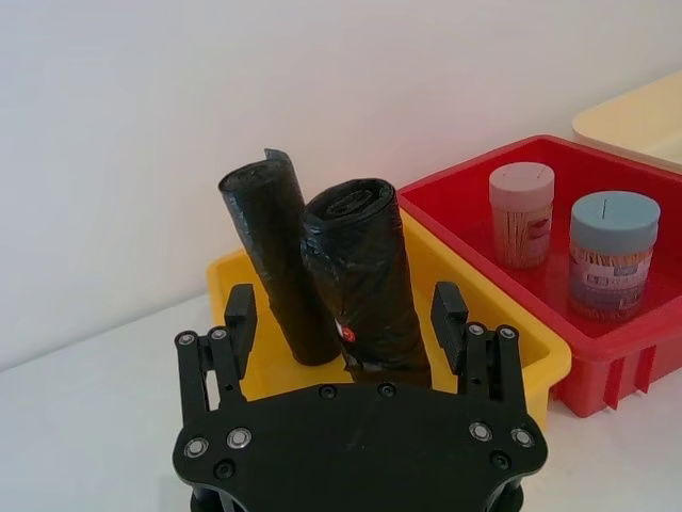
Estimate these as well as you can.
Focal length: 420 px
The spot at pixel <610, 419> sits 0.257 meters from the camera.
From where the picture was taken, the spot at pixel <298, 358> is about 0.353 meters away.
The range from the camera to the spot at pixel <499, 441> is 0.106 meters.
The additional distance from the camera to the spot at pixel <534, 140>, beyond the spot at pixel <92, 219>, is 0.068 meters.
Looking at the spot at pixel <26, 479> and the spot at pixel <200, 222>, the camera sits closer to the spot at pixel <26, 479>.
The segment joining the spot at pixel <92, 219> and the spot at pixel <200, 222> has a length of 0.096 meters.
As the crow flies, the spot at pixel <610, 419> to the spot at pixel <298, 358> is 0.224 meters.
